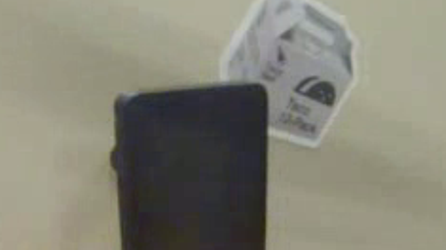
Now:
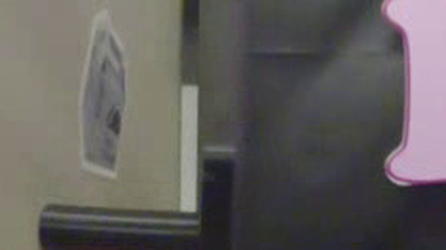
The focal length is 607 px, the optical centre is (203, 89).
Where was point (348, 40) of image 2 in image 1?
out of view
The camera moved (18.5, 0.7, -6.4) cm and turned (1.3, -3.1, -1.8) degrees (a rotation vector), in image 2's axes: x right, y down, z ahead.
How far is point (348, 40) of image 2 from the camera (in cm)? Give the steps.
Match in image 1: out of view, so can't triangulate
Depth ≈ 81.3 cm
